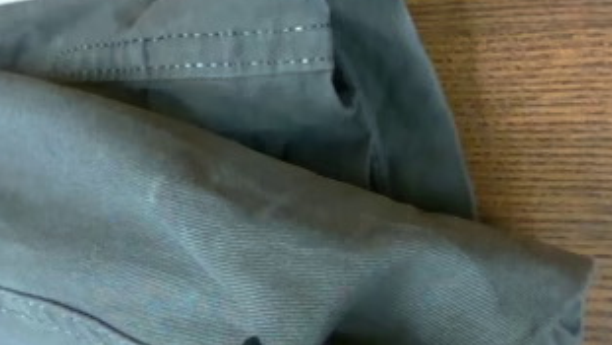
distance camera pixel <61, 221>
(1) 18.4 cm (2) 9.4 cm
-> (1) 18.4 cm
what is distance between pixel <67, 306> and pixel <321, 146>
(1) 18.0 cm (2) 9.3 cm (3) 4.8 cm
-> (2) 9.3 cm
What's the distance to pixel <589, 176> from the camera position?
(1) 30.2 cm (2) 15.4 cm
-> (2) 15.4 cm
I'd like the distance from the camera to pixel <18, 48>.
(1) 73.1 cm (2) 37.7 cm (3) 19.5 cm
-> (3) 19.5 cm
